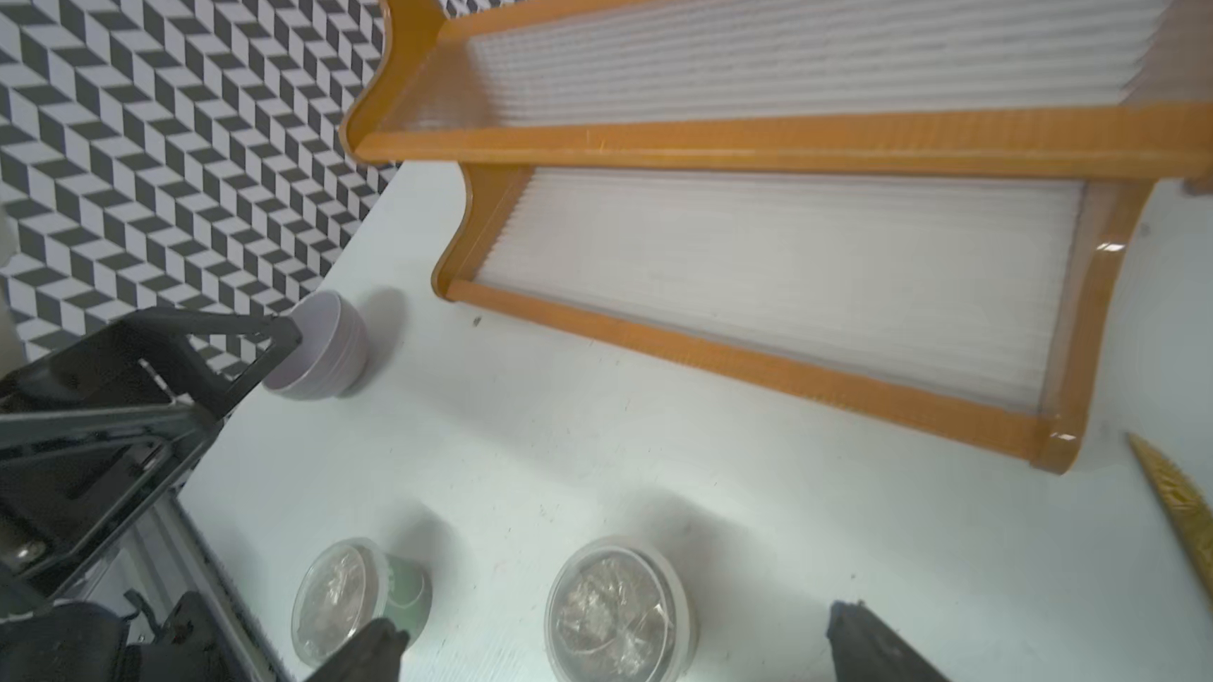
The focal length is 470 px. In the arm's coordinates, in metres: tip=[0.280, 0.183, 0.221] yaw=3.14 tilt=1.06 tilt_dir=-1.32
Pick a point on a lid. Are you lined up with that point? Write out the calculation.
Lid: pixel (342, 600)
Where the gripper would land if lowered vertically: (750, 655)
Gap right in the picture ~ -0.260 m
Gap up in the picture ~ 0.029 m
Picture right, in the arm's axes = (cos(yaw), sin(yaw)) = (cos(3.14), sin(3.14)) = (-1.000, 0.002)
Picture up, in the arm's axes = (-sin(yaw), cos(yaw)) = (-0.002, -1.000)
Move = gap right * picture right + gap up * picture up = -0.260 * (-1.000, 0.002) + 0.029 * (-0.002, -1.000) = (0.260, -0.030) m
Goal = tip + move = (0.280, 0.183) + (0.260, -0.030) = (0.540, 0.153) m
Distance to move = sqrt(0.260**2 + (-0.030)**2) = 0.262 m
Lined up (within 0.02 m)? 0.262 >= 0.02, so no
